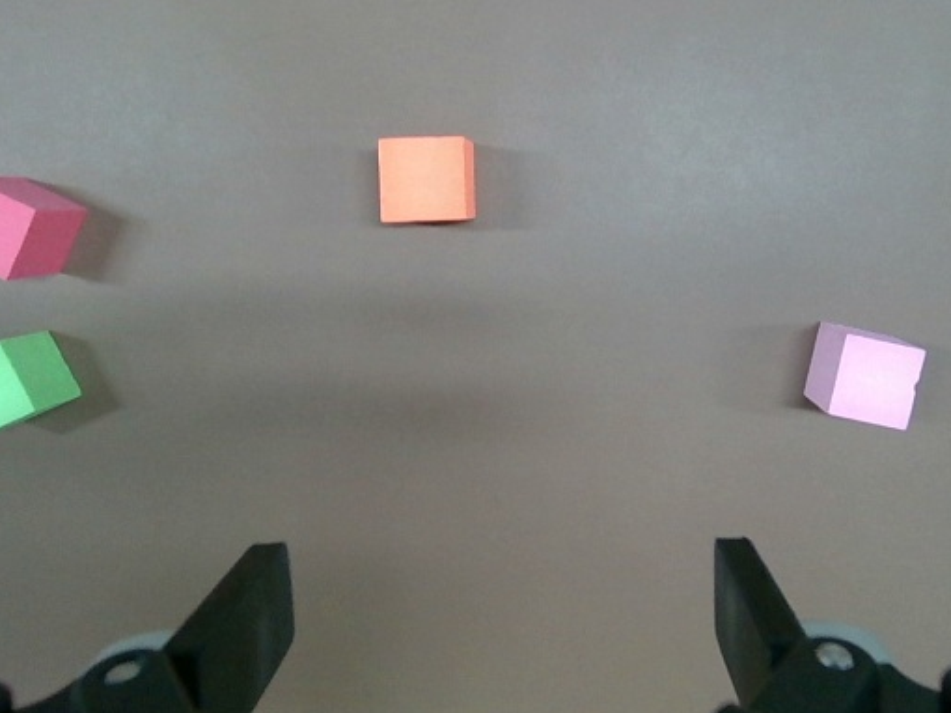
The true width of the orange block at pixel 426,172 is 67 millimetres.
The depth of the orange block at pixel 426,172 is 515 millimetres.
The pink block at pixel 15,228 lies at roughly 527 millimetres from the camera.
